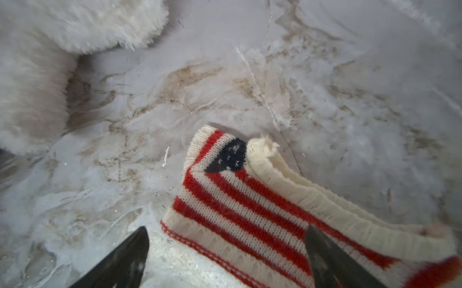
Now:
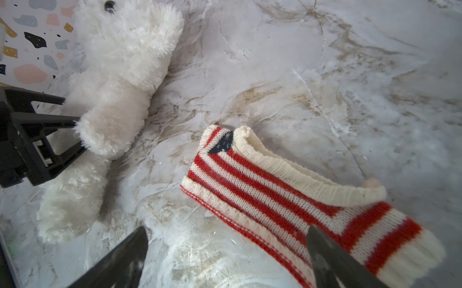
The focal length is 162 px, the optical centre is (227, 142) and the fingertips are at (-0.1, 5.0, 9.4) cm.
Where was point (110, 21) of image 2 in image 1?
out of view
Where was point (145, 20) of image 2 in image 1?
out of view
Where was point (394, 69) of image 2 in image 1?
[335, 58]
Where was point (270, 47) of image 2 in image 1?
[212, 14]
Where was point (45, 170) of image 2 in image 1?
out of view
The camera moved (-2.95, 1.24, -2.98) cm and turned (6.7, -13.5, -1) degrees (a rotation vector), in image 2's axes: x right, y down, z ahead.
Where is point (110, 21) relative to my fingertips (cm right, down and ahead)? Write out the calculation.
In image 1: out of view, so can't triangulate
Depth ≈ 19.8 cm
Right of the camera ≈ -14.3 cm
Down from the camera ≈ -13.9 cm
Offset = (right, down, depth) − fingertips = (-14.3, -13.9, 19.8) − (-0.1, 5.0, 9.4) = (-14.2, -18.9, 10.4) cm
Would closing now pinch that exact spot? no
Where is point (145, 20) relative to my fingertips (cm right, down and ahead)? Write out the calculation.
In image 1: out of view, so can't triangulate
Depth ≈ 18.3 cm
Right of the camera ≈ -9.2 cm
Down from the camera ≈ -12.9 cm
Offset = (right, down, depth) − fingertips = (-9.2, -12.9, 18.3) − (-0.1, 5.0, 9.4) = (-9.1, -17.9, 8.9) cm
Would closing now pinch that exact spot? no
